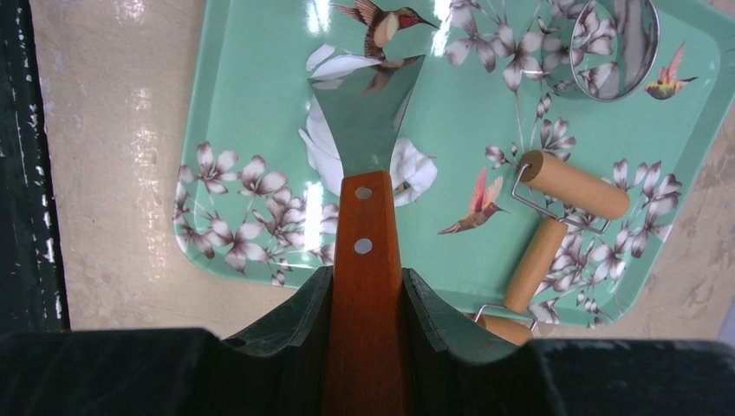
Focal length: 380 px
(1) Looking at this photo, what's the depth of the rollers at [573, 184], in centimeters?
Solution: It's roughly 31.4 centimeters from the lens.
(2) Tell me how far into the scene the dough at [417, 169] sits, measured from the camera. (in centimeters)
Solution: Looks like 28.0 centimeters.
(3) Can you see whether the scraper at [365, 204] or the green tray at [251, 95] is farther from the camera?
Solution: The farther one is the green tray.
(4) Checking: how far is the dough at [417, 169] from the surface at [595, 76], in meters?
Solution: They're about 0.185 meters apart.
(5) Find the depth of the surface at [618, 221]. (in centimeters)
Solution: The depth is 37.6 centimeters.
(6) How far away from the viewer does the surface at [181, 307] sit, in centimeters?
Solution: 30.0 centimeters, roughly.
